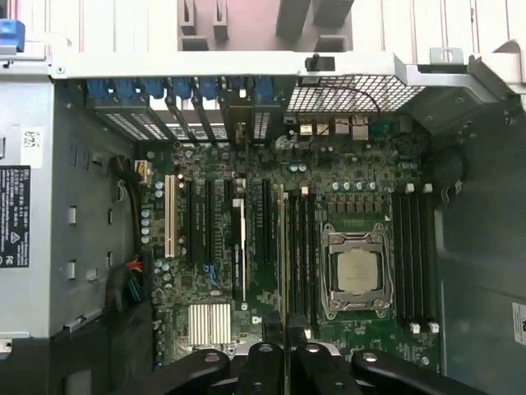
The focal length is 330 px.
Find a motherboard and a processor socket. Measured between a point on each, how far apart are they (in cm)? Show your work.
Motherboard: at (307, 225), depth ≈ 35.5 cm
Processor socket: at (355, 279), depth ≈ 34.6 cm
Difference across the image ≈ 7.5 cm
Depth difference = 35.5 - 34.6 = 0.9 cm
Total distance = √(difference across the image² + depth difference²) = √(7.5² + 0.9²) = 7.6 cm
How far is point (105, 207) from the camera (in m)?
0.284
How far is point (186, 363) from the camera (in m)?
0.103
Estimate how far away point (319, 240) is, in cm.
35.5
